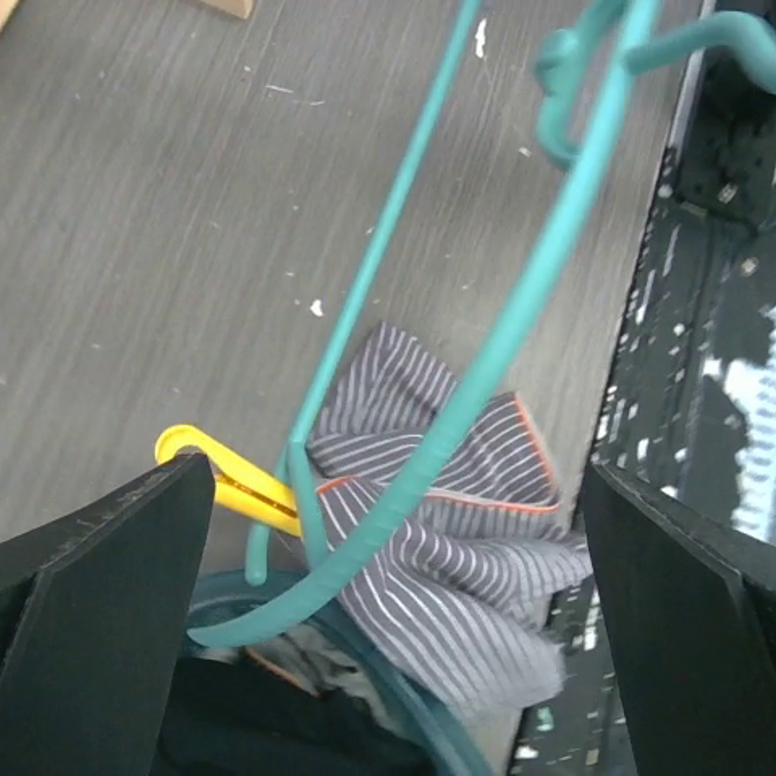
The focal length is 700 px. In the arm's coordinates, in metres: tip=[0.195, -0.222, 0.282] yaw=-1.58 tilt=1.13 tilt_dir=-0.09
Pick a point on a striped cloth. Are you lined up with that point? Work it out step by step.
Striped cloth: at (453, 589)
Where the gripper would land if it went straight down: (318, 538)
Error right in the picture ~ 0.058 m
Error up in the picture ~ -0.027 m
Picture right, in the arm's axes = (cos(yaw), sin(yaw)) = (cos(-1.58), sin(-1.58)) = (-0.009, -1.000)
Picture up, in the arm's axes = (-sin(yaw), cos(yaw)) = (1.000, -0.009)
Move = error right * picture right + error up * picture up = 0.058 * (-0.009, -1.000) + (-0.027) * (1.000, -0.009) = (-0.028, -0.058) m
Target = tip + move = (0.195, -0.222) + (-0.028, -0.058) = (0.167, -0.280) m
Length of the move = sqrt((-0.028)**2 + (-0.058)**2) = 0.064 m
Lined up (within 0.02 m)? 0.064 >= 0.02, so no
